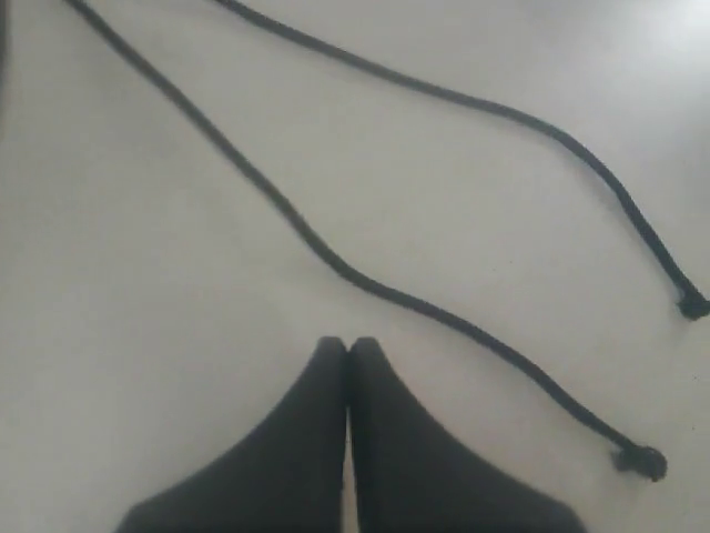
How far into the scene is pixel (x=324, y=189), counting from the camera?
1) 44.7 cm 2) 30.6 cm 3) 65.2 cm
Answer: 2) 30.6 cm
Is it more than 16 cm from the camera to pixel (x=577, y=212)?
1) Yes 2) No
Answer: 1) Yes
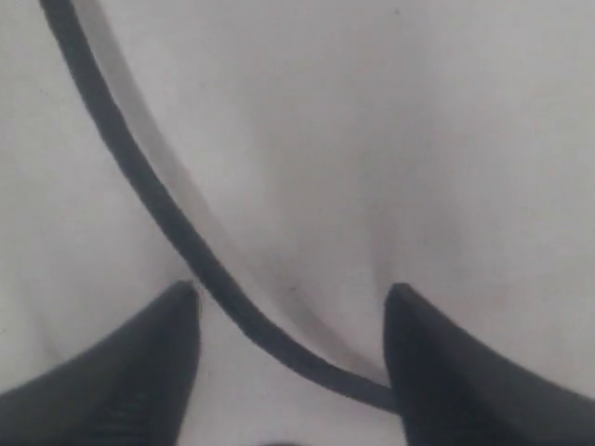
How far into the scene is pixel (x=451, y=383), counting from the camera?
1) 12.2 cm 2) 7.5 cm
Answer: 2) 7.5 cm
Is it more than 29 cm from the camera to pixel (x=541, y=34)?
1) Yes 2) No
Answer: 2) No
